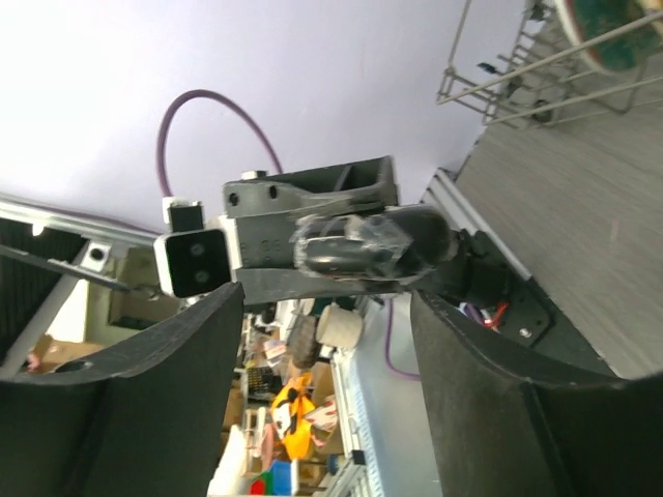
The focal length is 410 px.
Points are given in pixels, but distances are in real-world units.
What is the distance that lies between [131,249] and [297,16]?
516mm

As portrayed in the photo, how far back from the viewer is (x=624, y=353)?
14.56 inches

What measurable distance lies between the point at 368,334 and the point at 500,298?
43.5 centimetres

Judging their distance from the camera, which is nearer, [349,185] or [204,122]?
[349,185]

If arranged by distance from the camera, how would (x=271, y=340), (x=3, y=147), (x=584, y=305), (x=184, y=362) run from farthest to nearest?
(x=271, y=340), (x=3, y=147), (x=584, y=305), (x=184, y=362)

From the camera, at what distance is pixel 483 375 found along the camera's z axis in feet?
0.257

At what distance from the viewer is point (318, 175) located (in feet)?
0.759

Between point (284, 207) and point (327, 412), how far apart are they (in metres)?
2.461

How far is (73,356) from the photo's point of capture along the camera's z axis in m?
3.669

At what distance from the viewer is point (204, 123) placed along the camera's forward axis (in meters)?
0.681

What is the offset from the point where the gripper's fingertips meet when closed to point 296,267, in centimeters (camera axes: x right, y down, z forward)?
(-1.9, -0.6, 9.3)

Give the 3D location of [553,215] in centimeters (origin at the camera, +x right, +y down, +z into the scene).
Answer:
(26.8, -3.9, 48.9)

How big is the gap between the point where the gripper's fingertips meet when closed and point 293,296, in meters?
0.080

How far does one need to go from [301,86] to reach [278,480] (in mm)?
2581

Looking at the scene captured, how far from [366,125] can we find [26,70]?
534mm

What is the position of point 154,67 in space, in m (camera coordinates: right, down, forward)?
(-0.276, -0.279, 0.622)

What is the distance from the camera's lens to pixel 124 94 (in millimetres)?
639

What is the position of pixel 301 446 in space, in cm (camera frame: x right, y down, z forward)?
(-19.4, 123.8, 251.2)

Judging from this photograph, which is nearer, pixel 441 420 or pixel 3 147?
pixel 441 420

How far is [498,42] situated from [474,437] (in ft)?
2.379

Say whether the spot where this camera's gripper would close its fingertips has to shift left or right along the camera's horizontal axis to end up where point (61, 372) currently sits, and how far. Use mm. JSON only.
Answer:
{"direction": "left", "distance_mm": 44}

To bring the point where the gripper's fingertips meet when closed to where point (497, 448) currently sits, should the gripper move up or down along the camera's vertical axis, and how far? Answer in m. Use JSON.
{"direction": "down", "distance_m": 0.018}

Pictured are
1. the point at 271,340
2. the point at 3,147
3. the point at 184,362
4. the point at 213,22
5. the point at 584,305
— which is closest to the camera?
the point at 184,362

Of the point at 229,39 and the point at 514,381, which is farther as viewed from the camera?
the point at 229,39

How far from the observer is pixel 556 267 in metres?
0.466

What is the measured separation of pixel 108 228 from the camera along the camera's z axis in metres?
0.745

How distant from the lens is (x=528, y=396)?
60 mm
